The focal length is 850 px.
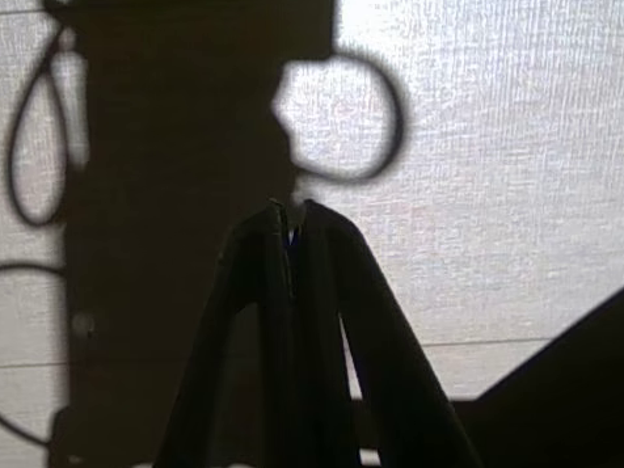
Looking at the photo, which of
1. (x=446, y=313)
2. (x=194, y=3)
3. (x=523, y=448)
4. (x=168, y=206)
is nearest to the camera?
(x=194, y=3)

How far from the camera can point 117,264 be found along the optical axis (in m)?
0.460

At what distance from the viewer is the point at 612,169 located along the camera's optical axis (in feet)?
1.523

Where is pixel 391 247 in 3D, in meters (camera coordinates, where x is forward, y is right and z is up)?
(0.470, 0.041, -0.007)

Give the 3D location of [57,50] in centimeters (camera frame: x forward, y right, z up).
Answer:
(41.7, -12.7, 9.1)

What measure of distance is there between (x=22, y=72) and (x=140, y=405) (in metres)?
0.201

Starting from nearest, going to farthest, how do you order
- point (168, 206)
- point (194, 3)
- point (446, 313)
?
point (194, 3)
point (168, 206)
point (446, 313)

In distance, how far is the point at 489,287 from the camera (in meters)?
0.483

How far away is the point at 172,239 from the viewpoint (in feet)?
1.501

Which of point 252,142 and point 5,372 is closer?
point 252,142

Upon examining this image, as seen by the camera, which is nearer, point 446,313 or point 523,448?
point 446,313

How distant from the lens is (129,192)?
17.56 inches

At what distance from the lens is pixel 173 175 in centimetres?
44.5

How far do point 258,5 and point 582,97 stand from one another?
0.169 m

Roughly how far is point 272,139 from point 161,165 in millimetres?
59

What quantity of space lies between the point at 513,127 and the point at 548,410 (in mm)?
172

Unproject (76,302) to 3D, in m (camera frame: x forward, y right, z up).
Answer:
(0.465, -0.132, -0.038)

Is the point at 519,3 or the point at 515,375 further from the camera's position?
the point at 515,375

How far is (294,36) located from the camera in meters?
0.426

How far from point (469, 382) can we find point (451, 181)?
0.122 m

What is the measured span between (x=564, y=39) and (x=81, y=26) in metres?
0.236

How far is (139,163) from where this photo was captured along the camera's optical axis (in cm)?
44.1

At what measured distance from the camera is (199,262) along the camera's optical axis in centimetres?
46.4
